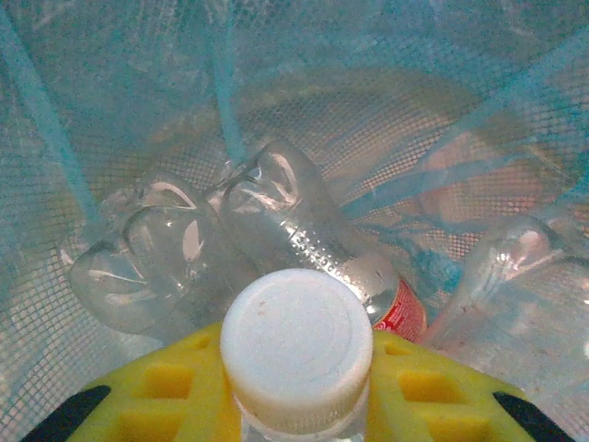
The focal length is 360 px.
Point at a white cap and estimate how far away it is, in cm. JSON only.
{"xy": [297, 343], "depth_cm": 6.9}
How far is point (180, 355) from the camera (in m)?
0.07
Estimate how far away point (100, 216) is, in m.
0.15
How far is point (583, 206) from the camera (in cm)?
14.2
